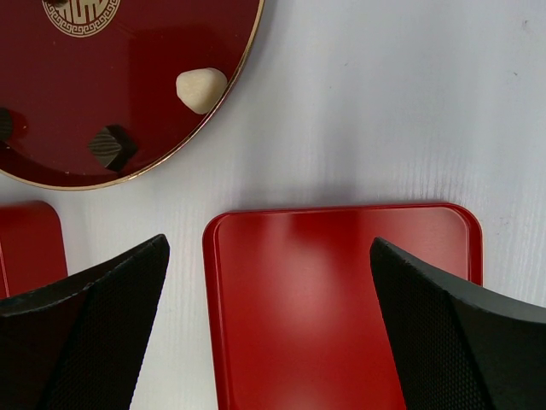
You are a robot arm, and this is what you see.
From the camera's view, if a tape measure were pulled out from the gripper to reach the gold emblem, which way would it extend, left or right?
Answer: Left
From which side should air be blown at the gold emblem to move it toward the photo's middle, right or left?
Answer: Left
